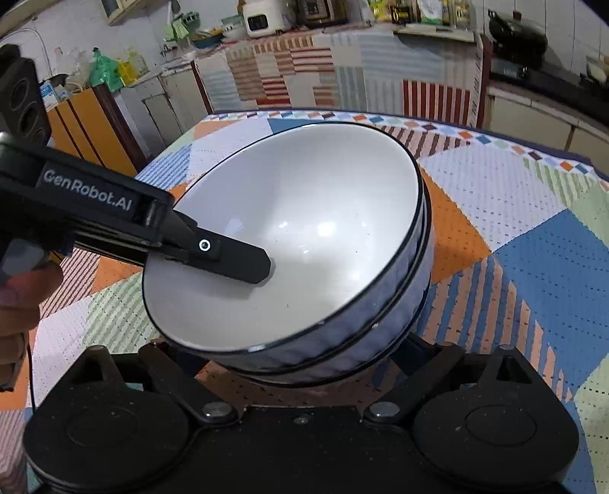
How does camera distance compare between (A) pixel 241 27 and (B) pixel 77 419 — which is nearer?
(B) pixel 77 419

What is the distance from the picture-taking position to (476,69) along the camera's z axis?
620 mm

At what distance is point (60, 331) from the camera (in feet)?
0.76

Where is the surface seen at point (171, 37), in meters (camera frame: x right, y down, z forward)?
(-0.859, -1.540, 1.305)

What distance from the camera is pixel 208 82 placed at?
1.21m

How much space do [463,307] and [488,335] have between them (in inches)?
0.99

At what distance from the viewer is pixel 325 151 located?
136 millimetres

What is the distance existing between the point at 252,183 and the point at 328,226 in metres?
0.05

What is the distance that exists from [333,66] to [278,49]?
10.01 inches

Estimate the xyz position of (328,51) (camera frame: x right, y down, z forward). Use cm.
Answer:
(10.9, -80.1, 84.3)

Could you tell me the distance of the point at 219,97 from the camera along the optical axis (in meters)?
1.27

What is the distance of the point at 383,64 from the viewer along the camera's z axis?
791mm

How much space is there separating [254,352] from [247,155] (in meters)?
0.11

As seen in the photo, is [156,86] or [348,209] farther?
[156,86]

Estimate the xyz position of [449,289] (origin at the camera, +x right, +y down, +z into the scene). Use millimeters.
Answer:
(99, 16, 169)

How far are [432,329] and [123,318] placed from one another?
0.25 meters

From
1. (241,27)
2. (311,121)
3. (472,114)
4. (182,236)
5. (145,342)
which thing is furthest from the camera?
(241,27)

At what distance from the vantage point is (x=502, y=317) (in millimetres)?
147

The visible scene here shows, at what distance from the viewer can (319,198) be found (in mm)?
150

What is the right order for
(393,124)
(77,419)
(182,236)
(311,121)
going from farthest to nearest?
1. (311,121)
2. (393,124)
3. (182,236)
4. (77,419)

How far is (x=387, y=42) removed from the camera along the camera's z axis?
711mm

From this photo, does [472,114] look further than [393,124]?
Yes

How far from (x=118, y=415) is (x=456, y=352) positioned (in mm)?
99
